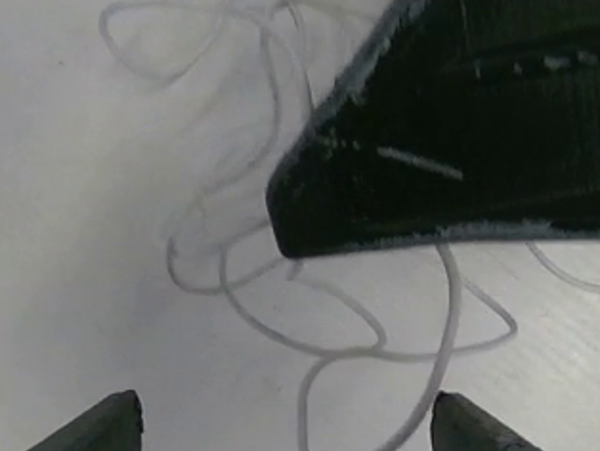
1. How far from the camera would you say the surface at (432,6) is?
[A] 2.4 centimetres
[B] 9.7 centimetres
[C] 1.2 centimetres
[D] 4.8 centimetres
B
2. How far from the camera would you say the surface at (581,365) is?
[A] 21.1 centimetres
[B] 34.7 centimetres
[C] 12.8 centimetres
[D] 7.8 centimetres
A
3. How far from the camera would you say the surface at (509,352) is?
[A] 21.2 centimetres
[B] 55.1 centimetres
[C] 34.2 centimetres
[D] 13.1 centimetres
A
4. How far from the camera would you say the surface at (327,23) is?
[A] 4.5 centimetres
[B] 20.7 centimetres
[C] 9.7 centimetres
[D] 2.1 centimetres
B
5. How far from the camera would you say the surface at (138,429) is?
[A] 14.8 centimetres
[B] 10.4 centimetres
A
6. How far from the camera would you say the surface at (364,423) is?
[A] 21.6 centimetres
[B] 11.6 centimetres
A
